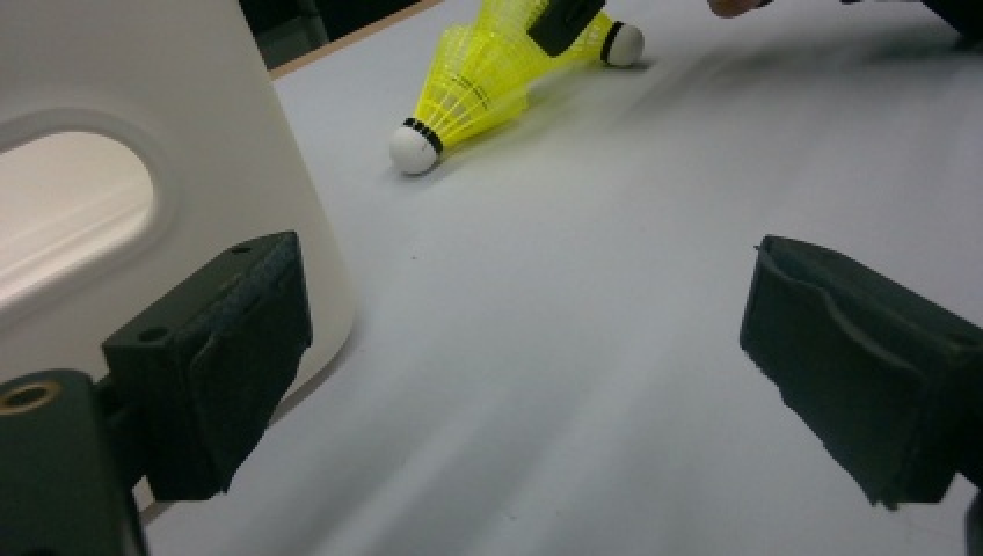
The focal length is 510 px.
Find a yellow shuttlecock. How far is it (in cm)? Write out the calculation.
Position in the image: (476, 86)
Endpoints: (424, 85), (499, 122)
Span in the image = √((499 − 424)² + (122 − 85)²) = 84 px
Real span ≈ 4.7 cm
Distance from the camera = focal length × real span ÷ span in the image = 510 × 4.7 ÷ 84 = 28.5 cm
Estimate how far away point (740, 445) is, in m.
0.14
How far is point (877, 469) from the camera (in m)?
0.07
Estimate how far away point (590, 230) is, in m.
0.23
